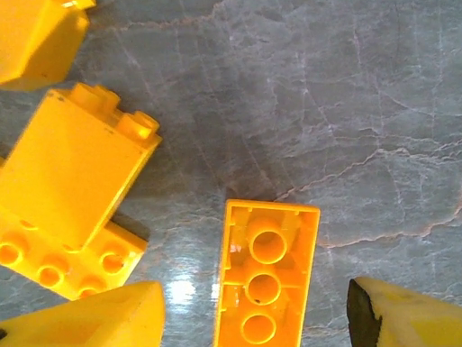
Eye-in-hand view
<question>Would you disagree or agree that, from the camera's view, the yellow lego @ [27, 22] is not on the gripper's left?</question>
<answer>Disagree.</answer>
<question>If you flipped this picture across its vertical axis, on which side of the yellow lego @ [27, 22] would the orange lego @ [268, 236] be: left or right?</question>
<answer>Left.</answer>
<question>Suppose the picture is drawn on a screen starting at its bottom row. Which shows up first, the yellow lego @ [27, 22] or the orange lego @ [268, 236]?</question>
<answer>The orange lego.</answer>
